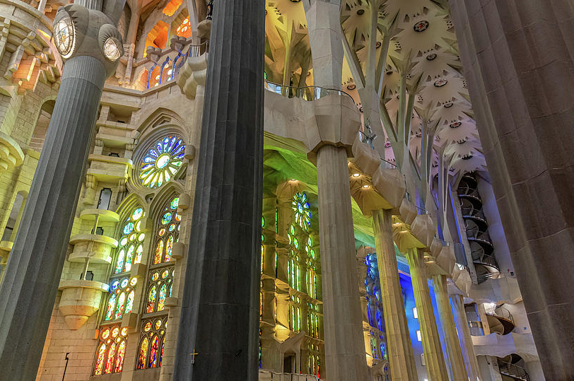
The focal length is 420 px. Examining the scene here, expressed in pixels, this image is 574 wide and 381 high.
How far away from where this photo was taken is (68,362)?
12980 mm

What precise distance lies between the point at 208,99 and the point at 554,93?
347 centimetres

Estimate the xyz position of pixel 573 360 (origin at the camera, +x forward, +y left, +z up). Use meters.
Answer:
(2.17, -1.47, -0.87)

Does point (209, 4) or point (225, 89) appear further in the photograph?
point (209, 4)

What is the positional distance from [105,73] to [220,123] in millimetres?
3905

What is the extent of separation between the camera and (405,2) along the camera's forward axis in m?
16.3

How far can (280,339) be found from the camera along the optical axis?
44.2 feet

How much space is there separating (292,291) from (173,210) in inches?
201

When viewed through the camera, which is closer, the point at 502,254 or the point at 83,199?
the point at 83,199

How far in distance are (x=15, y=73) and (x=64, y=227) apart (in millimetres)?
10791

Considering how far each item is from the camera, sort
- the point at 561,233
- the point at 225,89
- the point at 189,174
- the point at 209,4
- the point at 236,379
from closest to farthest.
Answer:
the point at 561,233 < the point at 236,379 < the point at 225,89 < the point at 189,174 < the point at 209,4

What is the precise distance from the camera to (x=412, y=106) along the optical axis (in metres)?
17.5

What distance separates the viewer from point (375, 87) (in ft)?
47.1

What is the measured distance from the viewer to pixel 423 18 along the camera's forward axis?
1693cm

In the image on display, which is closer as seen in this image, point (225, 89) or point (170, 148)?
point (225, 89)

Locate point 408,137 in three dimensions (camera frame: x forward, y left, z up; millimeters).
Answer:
(16910, -4936, 2150)

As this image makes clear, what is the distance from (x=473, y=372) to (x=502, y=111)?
1860cm

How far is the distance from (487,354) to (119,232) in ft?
63.2

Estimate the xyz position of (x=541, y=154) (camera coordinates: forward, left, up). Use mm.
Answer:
(2581, -1565, 223)

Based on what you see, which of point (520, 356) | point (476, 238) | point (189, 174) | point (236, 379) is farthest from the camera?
point (476, 238)

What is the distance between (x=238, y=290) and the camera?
153 inches

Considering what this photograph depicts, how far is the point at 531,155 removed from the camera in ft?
8.65

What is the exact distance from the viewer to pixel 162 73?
17.7 meters
